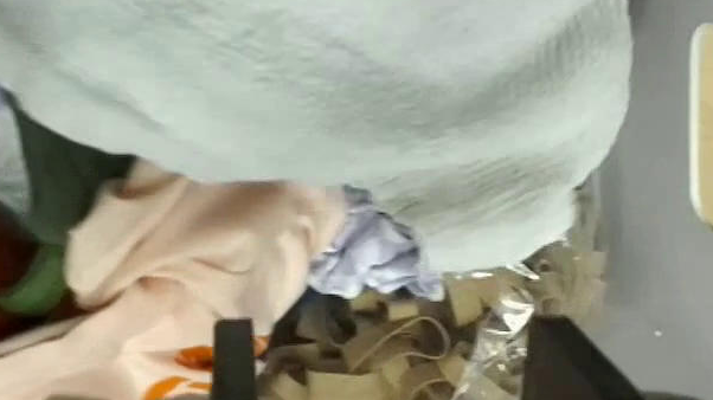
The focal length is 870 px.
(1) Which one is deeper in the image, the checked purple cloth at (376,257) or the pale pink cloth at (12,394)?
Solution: the checked purple cloth
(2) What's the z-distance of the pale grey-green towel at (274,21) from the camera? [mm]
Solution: 258 mm
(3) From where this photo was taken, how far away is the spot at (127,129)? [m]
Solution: 0.262 m
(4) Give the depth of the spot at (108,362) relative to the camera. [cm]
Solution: 28.7 cm
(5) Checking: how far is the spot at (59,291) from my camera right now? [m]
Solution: 0.280 m
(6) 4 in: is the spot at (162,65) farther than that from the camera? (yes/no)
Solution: yes
